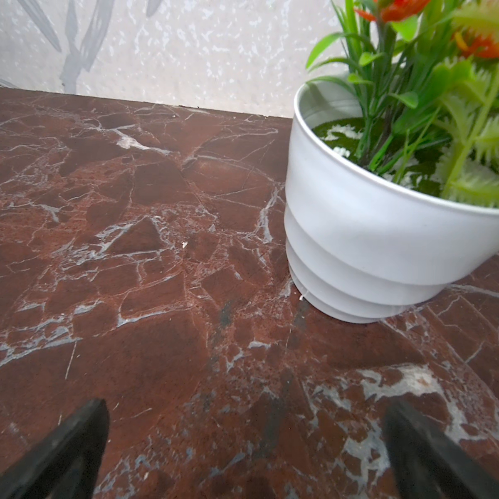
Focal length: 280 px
Question: What move in the gripper's own frame would carry the fingertips to the white flowerpot in centimeters? Number only. Count left and down and forward as positive.
Answer: (-6.3, -3.5, 4.9)

